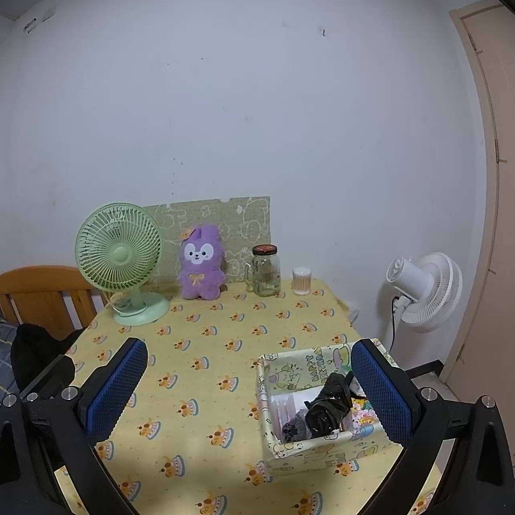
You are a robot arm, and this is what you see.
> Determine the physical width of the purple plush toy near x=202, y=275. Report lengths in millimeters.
120mm.
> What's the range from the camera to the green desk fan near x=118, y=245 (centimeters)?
48.7cm.
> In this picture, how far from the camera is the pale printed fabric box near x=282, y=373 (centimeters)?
34.5cm.
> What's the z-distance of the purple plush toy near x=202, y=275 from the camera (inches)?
27.6in.
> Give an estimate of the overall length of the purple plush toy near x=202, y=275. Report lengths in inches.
8.7in.
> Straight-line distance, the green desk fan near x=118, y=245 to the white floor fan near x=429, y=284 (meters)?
0.904m.
